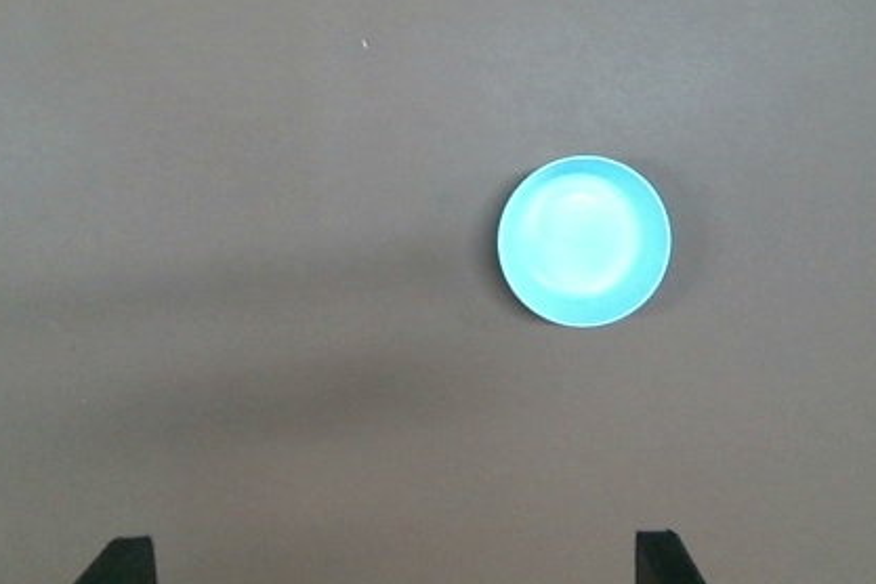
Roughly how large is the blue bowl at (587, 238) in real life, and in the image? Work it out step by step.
Real size ≈ 12.4 cm
Opposite edges: (496, 241), (673, 241)
Apparent size = 673 − 496 = 177 px
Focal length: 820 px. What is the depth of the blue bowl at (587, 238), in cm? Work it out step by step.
Depth = focal length × real size ÷ apparent size = 820 × 12.4 ÷ 177 = 57.4 cm
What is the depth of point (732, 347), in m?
0.61
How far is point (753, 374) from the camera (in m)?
0.61
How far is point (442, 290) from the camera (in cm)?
61.6
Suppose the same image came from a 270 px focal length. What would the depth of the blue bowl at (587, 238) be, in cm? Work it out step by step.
Depth = focal length × real size ÷ apparent size = 270 × 12.4 ÷ 177 = 18.9 cm
